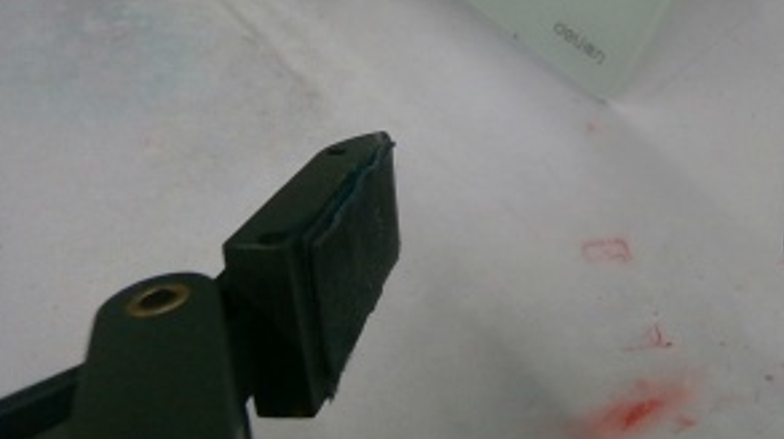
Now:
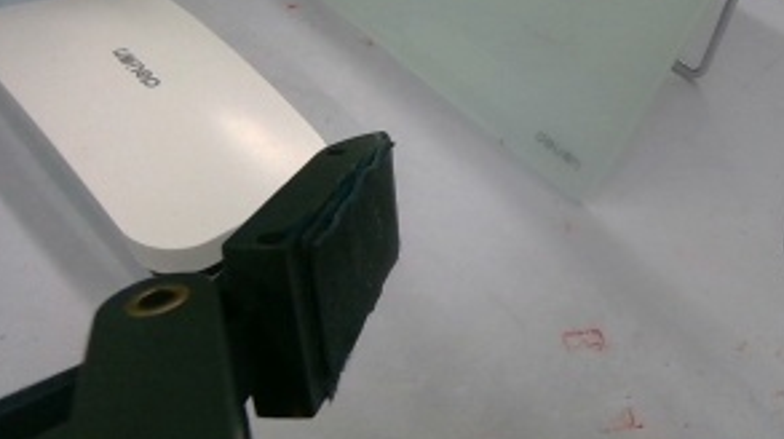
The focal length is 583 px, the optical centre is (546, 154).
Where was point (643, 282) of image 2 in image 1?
[675, 188]
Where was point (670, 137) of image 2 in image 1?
[709, 32]
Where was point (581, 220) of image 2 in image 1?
[606, 122]
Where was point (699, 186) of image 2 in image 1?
[742, 84]
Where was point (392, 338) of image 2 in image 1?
hidden
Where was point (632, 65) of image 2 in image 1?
out of view
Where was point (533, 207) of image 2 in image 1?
[551, 107]
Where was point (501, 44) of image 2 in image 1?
out of view
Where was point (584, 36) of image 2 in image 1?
out of view
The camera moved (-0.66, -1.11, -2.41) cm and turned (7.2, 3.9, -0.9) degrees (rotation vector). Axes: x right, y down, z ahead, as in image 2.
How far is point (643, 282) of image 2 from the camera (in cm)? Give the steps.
In image 1: (675, 188)
Lens distortion: small
Corrected for the turn = (675, 188) rotated by (-7.2, -3.9, 0.9) degrees = (634, 263)
Disparity in y = 263 - 282 = -19 px
Pixels from centre = 263 - 154 = 109 px
Depth = (focal length · move down - pixels from centre · move ahead) / disparity = (583 · (-1.11) - 109 · (-2.41)) / (-19) = (-647.13 - (-262.69)) / (-19) = -384.44 / (-19) = 20.2 cm
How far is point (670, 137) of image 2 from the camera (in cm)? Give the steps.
In image 1: (709, 32)
Lens distortion: small
Corrected for the turn = (709, 32) rotated by (-7.2, -3.9, 0.9) degrees = (666, 110)
Disparity in y = 110 - 137 = -27 px
Pixels from centre = 110 - 154 = -44 px
Depth = (focal length · move down - pixels from centre · move ahead) / disparity = (583 · (-1.11) - (-44) · (-2.41)) / (-27) = (-647.13 - 106.04) / (-27) = -753.17 / (-27) = 27.9 cm
